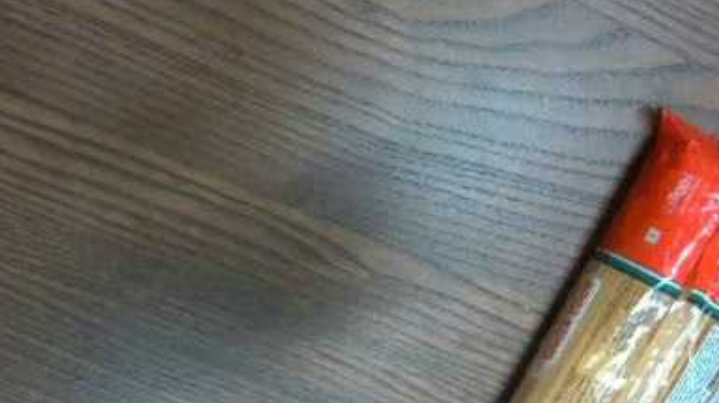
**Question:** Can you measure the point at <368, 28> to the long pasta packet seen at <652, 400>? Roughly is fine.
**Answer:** 19 centimeters.

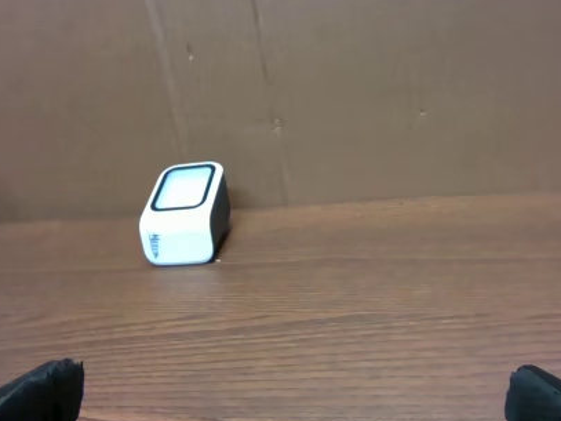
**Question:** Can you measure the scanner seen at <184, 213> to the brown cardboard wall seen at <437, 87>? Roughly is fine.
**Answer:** 34 centimeters.

